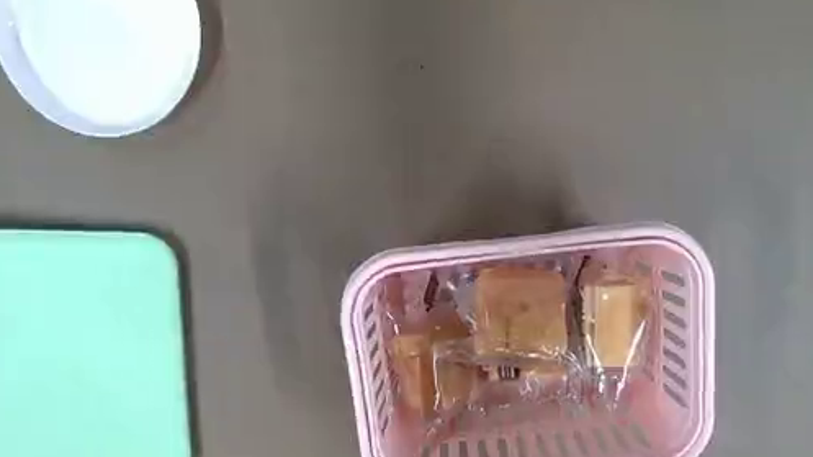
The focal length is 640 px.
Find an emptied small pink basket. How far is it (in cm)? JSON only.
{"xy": [579, 444], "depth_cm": 53.4}
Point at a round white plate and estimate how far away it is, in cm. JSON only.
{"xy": [94, 17], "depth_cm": 55.7}
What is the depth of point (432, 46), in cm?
56.1
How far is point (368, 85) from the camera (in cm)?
57.0
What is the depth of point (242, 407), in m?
0.65
